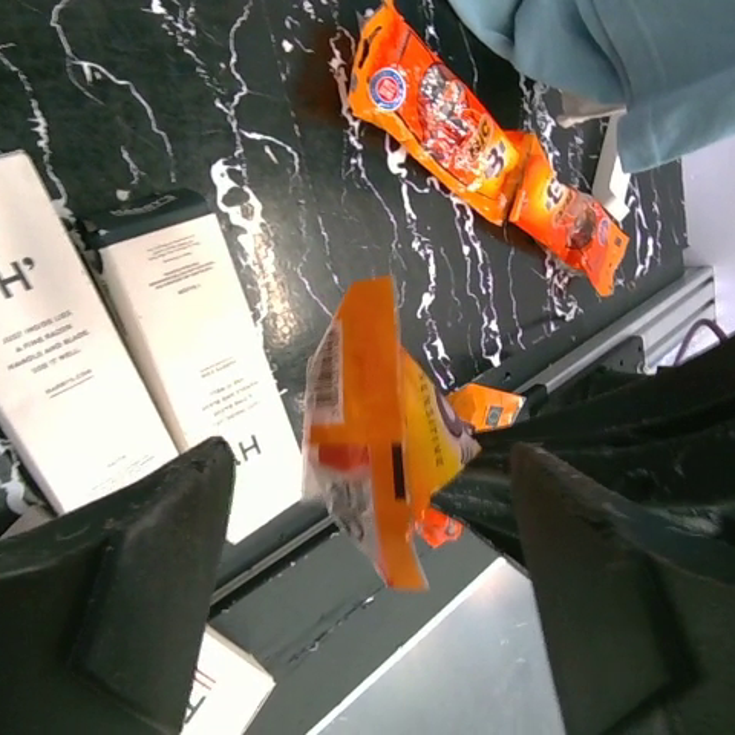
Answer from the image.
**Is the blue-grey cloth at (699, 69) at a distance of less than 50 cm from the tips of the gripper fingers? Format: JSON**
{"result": true}

